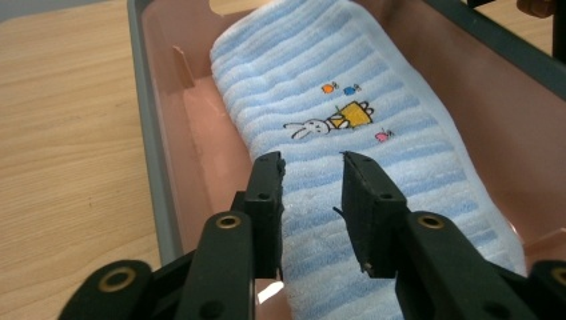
1. Tell me how far it is between the tub @ column 151, row 140 and the towel @ column 347, row 127. No need to be exact.
12 cm
2. Is the distance from the camera to the towel @ column 347, row 127 smaller than the distance from the camera to the spot at pixel column 542, row 20?
yep
3. is the spot at pixel column 264, row 43 more distant from the lens than the tub @ column 151, row 140
yep
4. If I'm looking through this camera, how far away is the spot at pixel column 139, row 214? No need to be exact.
20 cm
5. Estimate how far from the lens the spot at pixel column 80, row 42 is. No need to be exact.
32 cm
6. I need to know which is nearer the camera, the spot at pixel column 459, row 12 or the spot at pixel column 294, row 42.
the spot at pixel column 459, row 12
7. what is distance of the spot at pixel column 96, row 212 to the camera
No need to be exact.
20 cm
